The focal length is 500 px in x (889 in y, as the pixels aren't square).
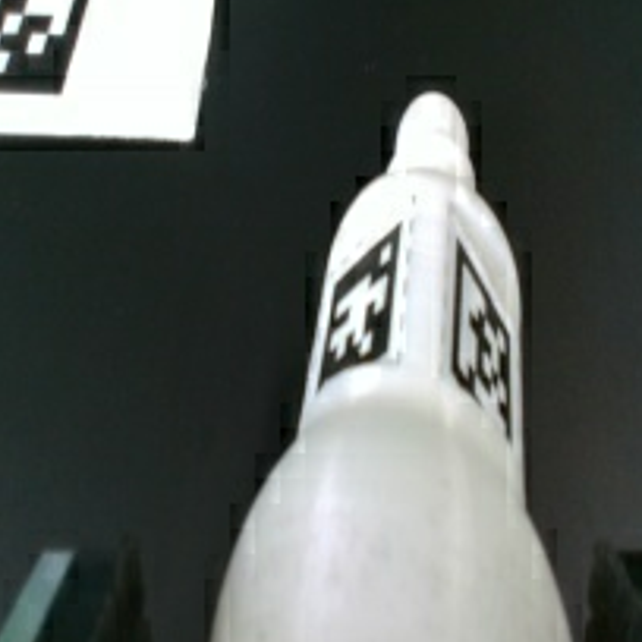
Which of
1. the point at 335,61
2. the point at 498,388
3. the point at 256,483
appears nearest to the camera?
the point at 498,388

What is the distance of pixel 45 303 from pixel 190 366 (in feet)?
0.158

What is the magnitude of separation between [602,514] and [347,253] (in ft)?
0.256

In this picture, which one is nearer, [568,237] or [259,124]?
[568,237]

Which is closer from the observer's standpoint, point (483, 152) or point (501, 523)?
point (501, 523)

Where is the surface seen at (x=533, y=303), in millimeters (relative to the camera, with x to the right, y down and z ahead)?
(64, -3, 149)

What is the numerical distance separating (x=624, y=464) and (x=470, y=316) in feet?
0.221

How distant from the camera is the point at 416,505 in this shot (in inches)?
2.60

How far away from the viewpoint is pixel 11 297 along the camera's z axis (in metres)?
0.156

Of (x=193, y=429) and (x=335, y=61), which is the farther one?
(x=335, y=61)

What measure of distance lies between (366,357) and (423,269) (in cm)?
1.5

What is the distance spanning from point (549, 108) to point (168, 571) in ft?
0.493

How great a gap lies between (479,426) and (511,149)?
102 mm

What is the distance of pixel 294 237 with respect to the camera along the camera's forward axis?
16.0cm

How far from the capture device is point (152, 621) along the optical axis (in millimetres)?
123

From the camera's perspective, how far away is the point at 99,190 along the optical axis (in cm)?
16.9

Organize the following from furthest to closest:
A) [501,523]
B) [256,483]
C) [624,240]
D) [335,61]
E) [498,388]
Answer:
[335,61] > [624,240] > [256,483] > [498,388] > [501,523]

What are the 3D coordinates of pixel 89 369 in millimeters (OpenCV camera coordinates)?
(-67, 8, 147)

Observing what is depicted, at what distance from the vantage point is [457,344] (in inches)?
3.55

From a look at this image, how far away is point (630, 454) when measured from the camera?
132 mm

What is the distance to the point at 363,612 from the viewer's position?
0.060 meters

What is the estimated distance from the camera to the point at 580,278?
0.151 meters

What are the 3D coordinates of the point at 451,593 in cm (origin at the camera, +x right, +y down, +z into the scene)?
(1.6, 1.9, 6.1)
